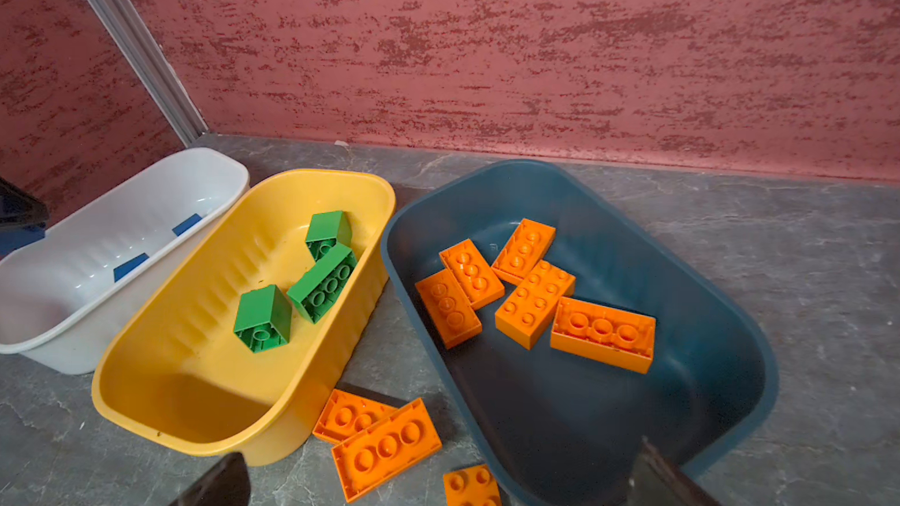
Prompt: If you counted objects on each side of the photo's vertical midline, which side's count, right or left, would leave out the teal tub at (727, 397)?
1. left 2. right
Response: 1.

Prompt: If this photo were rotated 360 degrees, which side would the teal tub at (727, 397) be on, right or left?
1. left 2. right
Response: 2.

